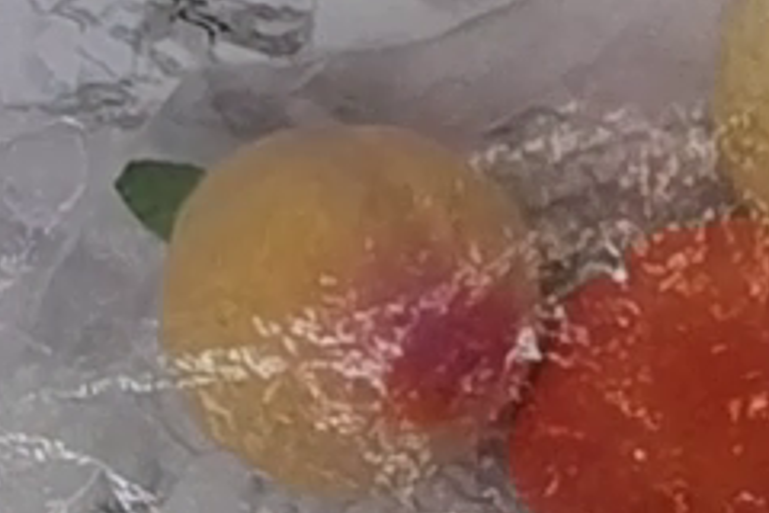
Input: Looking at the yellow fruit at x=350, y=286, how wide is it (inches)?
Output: Around 2.8 inches
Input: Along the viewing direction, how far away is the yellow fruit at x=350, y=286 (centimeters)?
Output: Around 18.9 centimeters
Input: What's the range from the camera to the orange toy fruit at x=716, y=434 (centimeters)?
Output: Around 17.7 centimeters
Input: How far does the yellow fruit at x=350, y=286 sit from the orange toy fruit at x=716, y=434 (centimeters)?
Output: Around 6.8 centimeters
